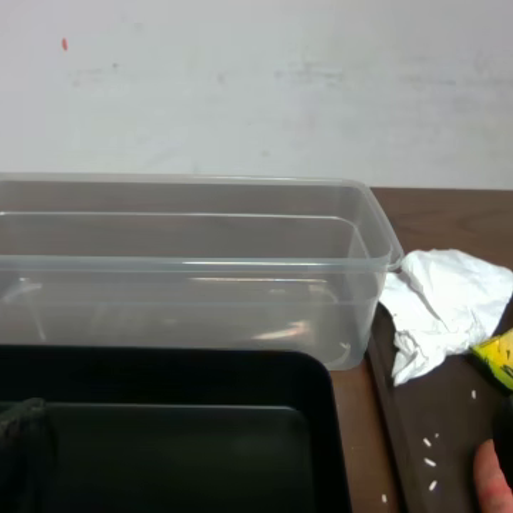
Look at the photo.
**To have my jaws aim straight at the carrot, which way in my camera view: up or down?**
Down.

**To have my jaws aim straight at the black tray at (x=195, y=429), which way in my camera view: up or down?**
Down.

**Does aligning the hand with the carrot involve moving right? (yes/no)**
Yes.

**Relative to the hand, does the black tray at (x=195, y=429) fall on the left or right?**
Left.

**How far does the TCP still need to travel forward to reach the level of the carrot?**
8.8 centimetres.

